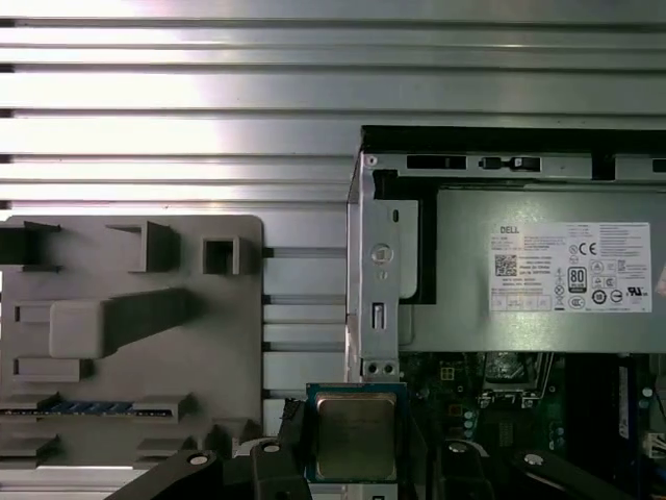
Going straight from the cpu located at (354,431) to pixel (431,360) covers 19.7 centimetres.
In this photo, of pixel (121,70) and the cpu located at (354,431), the more distant one is pixel (121,70).
Along the camera's viewing axis, pixel (310,84) is 35.5 centimetres out.
Going straight from pixel (121,70) to pixel (157,424) covers 30.5 centimetres.
The range from the camera to pixel (157,424) is 33.8 centimetres.
The estimated distance from pixel (270,395) to pixel (442,56) is 32.8 centimetres.
The distance between the camera and pixel (570,224) comes out to 19.3 centimetres.
